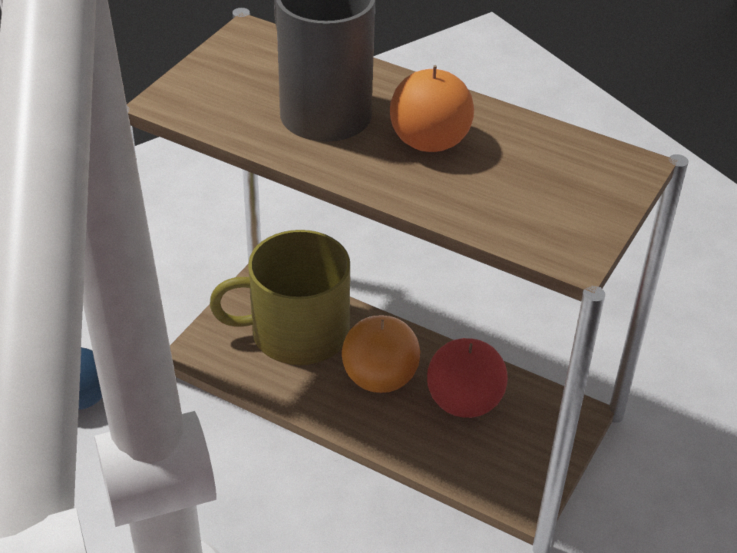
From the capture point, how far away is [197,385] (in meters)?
1.11

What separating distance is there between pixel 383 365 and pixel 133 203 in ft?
1.22

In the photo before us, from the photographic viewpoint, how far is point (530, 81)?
1.47 meters

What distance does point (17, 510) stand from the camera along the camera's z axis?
1.625ft

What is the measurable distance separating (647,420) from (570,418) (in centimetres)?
24.9

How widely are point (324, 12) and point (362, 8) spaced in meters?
0.03

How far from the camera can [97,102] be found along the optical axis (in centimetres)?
69.8

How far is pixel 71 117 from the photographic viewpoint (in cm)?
60.4

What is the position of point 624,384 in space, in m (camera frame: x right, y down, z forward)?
(0.220, 0.093, 1.054)

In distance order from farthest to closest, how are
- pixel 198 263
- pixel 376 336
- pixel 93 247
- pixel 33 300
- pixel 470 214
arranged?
1. pixel 198 263
2. pixel 376 336
3. pixel 470 214
4. pixel 93 247
5. pixel 33 300

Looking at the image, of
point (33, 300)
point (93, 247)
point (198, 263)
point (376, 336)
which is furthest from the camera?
point (198, 263)

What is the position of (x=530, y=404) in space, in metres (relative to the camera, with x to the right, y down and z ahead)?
(0.143, 0.113, 1.087)

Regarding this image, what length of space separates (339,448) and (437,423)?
0.292ft

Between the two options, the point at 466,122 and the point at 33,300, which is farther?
the point at 466,122

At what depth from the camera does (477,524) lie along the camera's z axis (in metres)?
1.01

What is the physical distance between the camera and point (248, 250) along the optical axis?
1.21 m

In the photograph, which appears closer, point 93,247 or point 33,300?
point 33,300

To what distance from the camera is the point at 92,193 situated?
71.9cm

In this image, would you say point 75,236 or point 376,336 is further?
point 376,336

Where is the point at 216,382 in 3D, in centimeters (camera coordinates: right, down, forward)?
(-13.6, 9.4, 109.8)

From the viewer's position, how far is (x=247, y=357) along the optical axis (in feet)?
3.68

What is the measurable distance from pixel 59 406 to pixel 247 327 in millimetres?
620

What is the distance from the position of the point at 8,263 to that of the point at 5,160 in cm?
5.9
